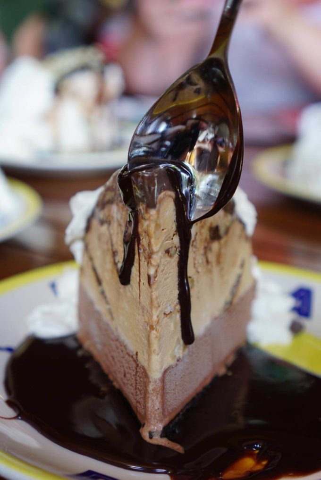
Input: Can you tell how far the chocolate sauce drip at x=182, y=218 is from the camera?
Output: 26.0 centimetres
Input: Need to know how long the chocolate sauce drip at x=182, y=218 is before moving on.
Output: 6.1 centimetres
